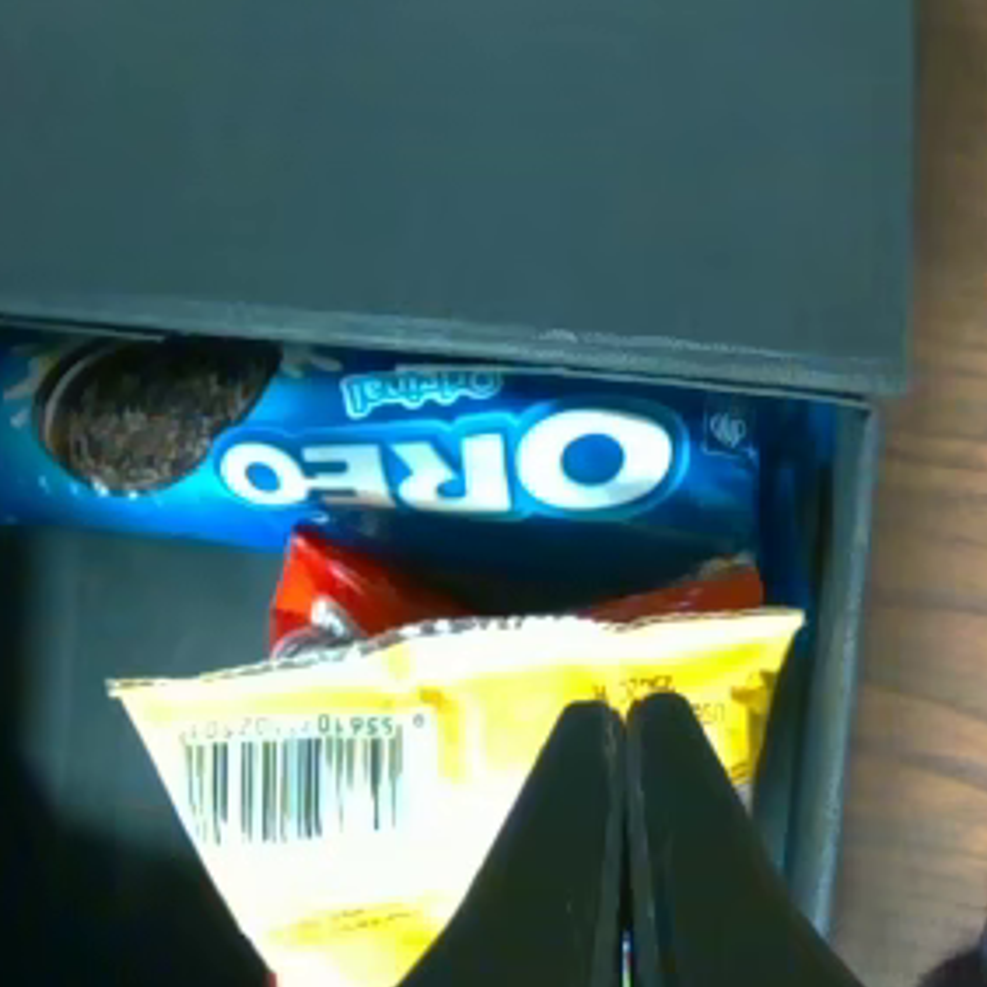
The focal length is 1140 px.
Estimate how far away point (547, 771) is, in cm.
7.8
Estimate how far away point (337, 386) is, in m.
0.224
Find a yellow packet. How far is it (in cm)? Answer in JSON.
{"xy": [344, 757], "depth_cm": 18.2}
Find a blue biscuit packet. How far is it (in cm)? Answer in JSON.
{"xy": [505, 474], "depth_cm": 22.0}
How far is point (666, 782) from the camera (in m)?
0.075
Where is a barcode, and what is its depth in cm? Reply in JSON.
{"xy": [281, 789], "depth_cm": 18.3}
